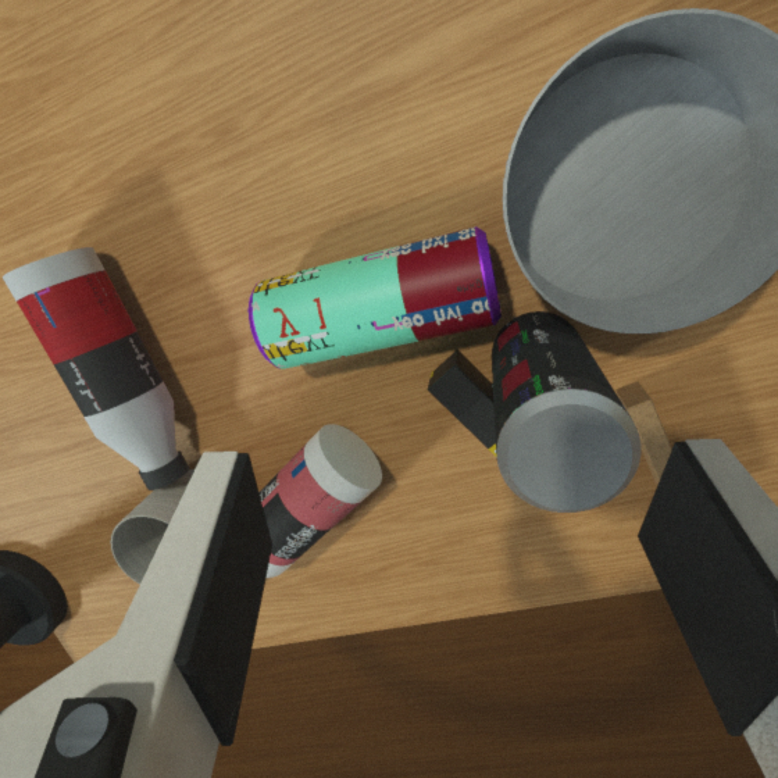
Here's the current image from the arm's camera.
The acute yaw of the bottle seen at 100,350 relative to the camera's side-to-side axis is 69°.
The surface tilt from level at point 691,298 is 88°.
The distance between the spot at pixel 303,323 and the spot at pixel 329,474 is 93 mm.
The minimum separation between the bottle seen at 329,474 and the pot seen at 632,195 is 153 mm.
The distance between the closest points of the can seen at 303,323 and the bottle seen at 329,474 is 44 mm.
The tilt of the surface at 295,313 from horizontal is 17°.
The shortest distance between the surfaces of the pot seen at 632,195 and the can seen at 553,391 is 10 mm.
